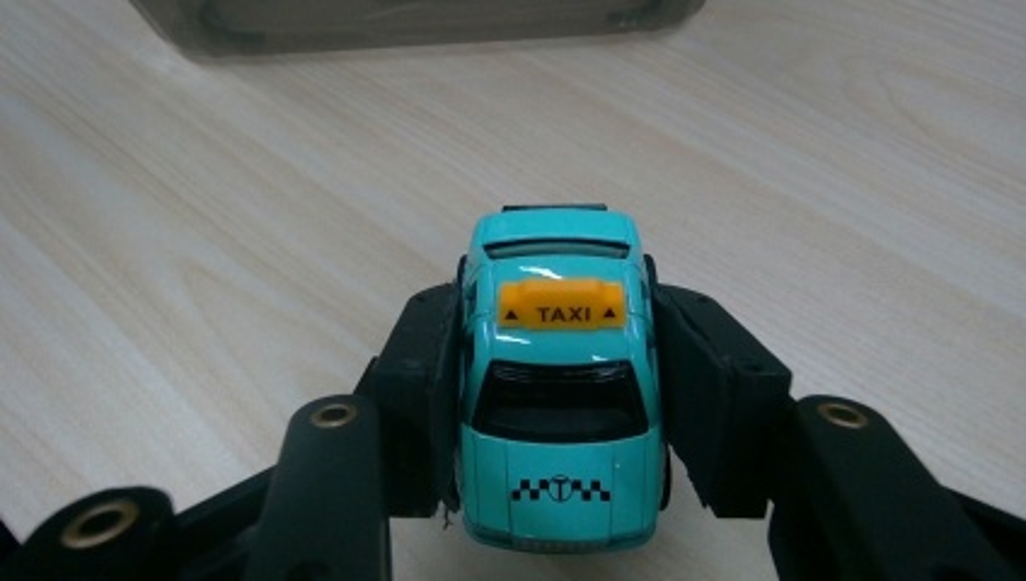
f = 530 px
<question>In this image, is the turquoise toy taxi at pixel column 557, row 388 narrower than 0.02 metres?</question>
<answer>No.</answer>
<question>Next: overall length of the turquoise toy taxi at pixel column 557, row 388. Reply in plain English.</question>
<answer>It comes to about 0.06 metres.</answer>
<question>The turquoise toy taxi at pixel column 557, row 388 is how far from the camera? Reply in plain English.</question>
<answer>Approximately 0.08 metres.</answer>
